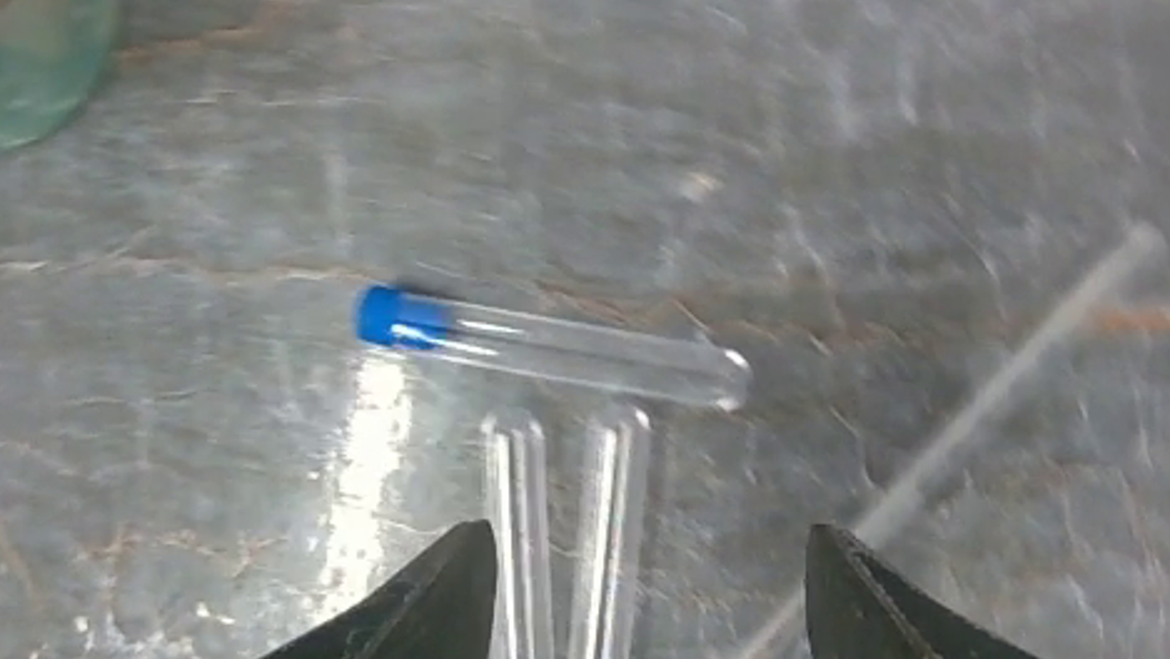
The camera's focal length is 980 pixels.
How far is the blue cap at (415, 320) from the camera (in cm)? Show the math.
Physical size ≈ 1.9 cm
Opposite edges: (358, 311), (449, 326)
Apparent size = √((449 − 358)² + (326 − 311)²) = 92 px
Distance = focal length × physical size / apparent size = 980 × 1.9 / 92 = 20.2 cm
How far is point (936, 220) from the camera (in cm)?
20.5
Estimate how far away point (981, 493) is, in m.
0.209
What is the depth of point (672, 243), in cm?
21.1
